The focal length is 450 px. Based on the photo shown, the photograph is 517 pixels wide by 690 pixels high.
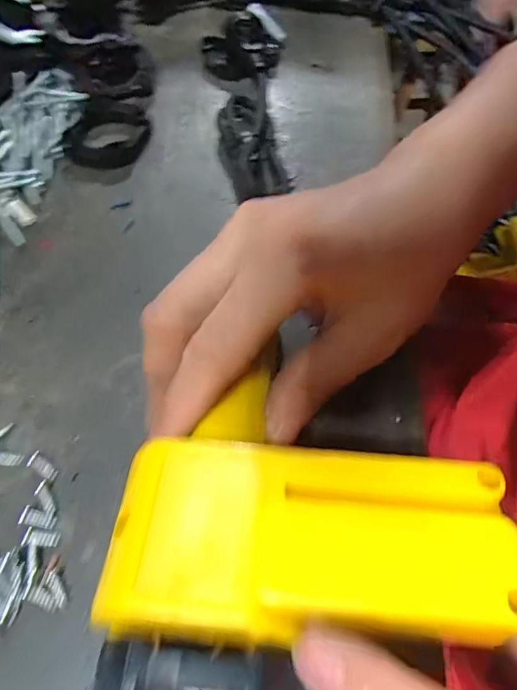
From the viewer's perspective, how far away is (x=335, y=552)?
120 mm

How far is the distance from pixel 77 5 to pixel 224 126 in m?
0.195

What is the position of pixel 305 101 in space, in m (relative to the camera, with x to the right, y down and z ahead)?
(0.033, -0.170, 0.318)

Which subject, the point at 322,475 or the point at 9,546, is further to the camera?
the point at 9,546

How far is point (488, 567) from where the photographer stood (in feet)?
0.384

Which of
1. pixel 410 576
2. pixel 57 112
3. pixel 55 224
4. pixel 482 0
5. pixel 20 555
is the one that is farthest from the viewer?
pixel 482 0

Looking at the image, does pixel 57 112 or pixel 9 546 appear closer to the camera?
pixel 9 546

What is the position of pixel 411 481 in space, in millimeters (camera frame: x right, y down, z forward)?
(45, 40, 133)

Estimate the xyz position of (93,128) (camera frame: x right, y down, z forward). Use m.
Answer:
(-0.108, -0.143, 0.299)

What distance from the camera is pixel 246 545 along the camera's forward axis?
0.120 metres

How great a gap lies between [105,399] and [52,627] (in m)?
0.090

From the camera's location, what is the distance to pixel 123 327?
0.231m

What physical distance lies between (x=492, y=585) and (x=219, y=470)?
76 millimetres

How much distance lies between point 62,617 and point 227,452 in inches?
3.71

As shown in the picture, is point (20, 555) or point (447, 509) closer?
point (447, 509)

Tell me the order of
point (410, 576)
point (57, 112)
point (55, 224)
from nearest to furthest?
1. point (410, 576)
2. point (55, 224)
3. point (57, 112)

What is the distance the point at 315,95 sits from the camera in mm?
320

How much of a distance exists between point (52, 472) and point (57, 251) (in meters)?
0.126

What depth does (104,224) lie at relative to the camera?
0.265 metres

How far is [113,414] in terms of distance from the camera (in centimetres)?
20.7

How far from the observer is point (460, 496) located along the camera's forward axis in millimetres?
130

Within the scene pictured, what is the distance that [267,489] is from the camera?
130 millimetres

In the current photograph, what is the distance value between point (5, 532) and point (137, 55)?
1.068 feet
